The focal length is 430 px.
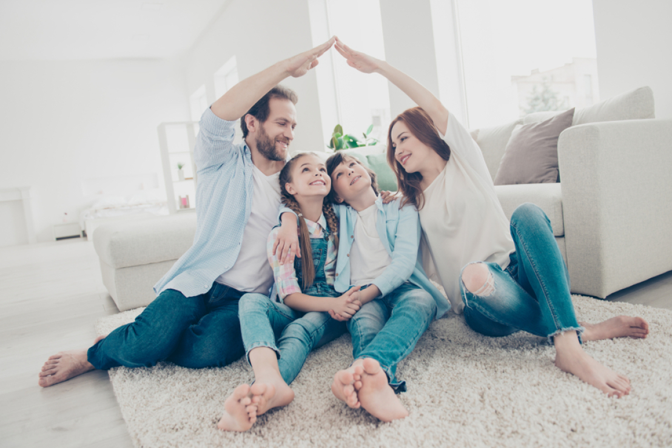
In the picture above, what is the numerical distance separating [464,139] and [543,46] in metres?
2.08

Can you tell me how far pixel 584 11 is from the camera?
8.21 feet

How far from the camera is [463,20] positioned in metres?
3.13

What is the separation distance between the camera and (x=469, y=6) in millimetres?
3138

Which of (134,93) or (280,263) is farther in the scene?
(134,93)

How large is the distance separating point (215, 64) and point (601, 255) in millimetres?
6670

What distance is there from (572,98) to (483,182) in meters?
1.88

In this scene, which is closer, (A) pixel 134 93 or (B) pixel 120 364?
(B) pixel 120 364

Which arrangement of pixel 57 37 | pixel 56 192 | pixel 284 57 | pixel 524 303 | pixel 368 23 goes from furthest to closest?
pixel 56 192 → pixel 57 37 → pixel 284 57 → pixel 368 23 → pixel 524 303

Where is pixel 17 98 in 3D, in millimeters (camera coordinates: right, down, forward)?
(-5665, -2240, 7746)

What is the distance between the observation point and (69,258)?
5056 mm

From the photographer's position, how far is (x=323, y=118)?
4.48m

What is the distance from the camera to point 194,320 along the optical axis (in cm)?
133

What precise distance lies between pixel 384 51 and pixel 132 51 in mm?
6287

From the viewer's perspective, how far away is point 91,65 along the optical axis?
26.9ft

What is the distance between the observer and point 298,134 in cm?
515

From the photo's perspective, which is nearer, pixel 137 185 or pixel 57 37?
pixel 57 37

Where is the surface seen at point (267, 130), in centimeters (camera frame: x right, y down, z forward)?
(-23, -31, 145)

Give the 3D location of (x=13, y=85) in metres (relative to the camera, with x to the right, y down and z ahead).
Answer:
(-5.72, -2.45, 7.70)

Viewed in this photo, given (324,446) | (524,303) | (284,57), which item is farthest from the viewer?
(284,57)

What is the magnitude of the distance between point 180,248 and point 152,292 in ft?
0.87

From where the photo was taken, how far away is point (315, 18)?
428 centimetres

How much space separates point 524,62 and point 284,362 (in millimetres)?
2819
